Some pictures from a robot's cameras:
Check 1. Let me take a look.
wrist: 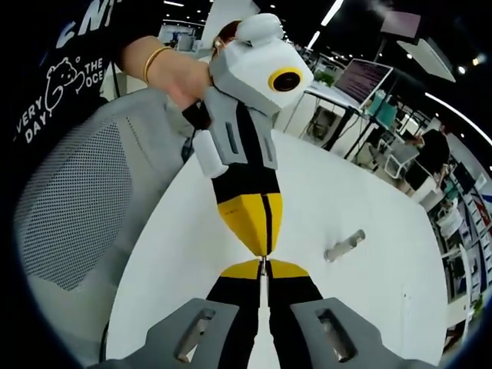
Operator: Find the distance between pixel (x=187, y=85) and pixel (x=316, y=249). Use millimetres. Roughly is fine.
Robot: 296
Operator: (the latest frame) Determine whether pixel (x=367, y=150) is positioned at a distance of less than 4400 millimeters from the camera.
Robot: yes
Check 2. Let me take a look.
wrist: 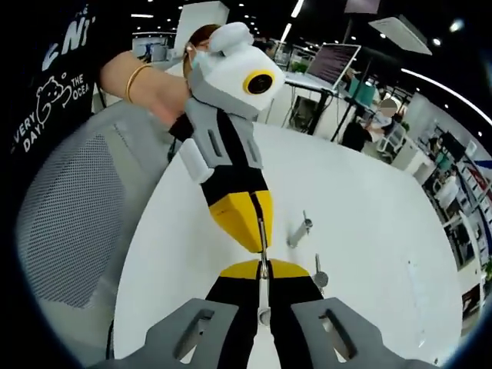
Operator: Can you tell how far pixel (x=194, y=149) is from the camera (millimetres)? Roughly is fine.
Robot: 103
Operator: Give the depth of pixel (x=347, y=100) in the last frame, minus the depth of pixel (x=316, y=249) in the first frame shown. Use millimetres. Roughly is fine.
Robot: 1234
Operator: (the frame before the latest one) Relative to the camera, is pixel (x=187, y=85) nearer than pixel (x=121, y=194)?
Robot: yes
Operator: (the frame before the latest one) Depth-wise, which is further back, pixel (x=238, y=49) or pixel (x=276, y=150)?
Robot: pixel (x=276, y=150)
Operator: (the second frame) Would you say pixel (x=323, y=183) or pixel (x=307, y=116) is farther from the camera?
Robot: pixel (x=307, y=116)
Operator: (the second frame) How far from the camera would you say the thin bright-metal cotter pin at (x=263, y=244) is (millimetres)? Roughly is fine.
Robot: 115
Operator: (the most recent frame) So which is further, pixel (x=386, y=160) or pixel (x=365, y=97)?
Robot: pixel (x=386, y=160)
